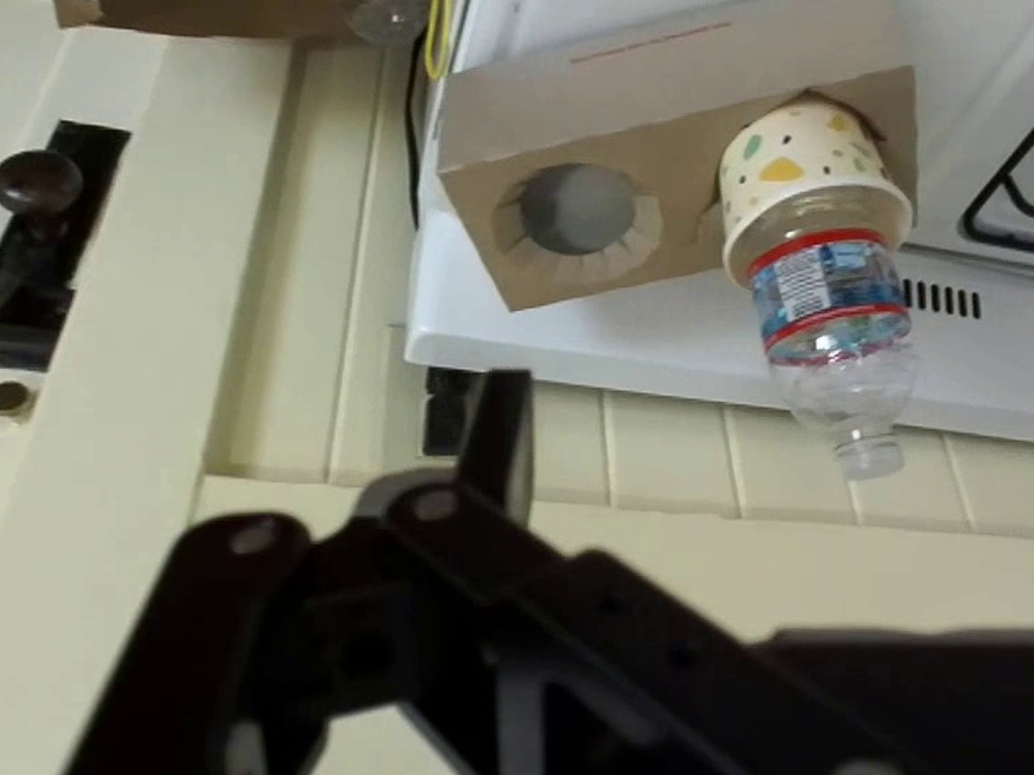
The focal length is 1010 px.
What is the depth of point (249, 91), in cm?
72.9
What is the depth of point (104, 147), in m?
0.80
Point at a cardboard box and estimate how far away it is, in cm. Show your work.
Location: (631, 101)
Edges: (651, 26), (713, 268)
Size in pixels = sqrt((713 - 651)**2 + (268 - 26)**2) = 250 px
True size ~ 12.5 cm
Depth = focal length * true size / size in pixels = 1010 * 12.5 / 250 = 50.5 cm
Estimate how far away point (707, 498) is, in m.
0.63
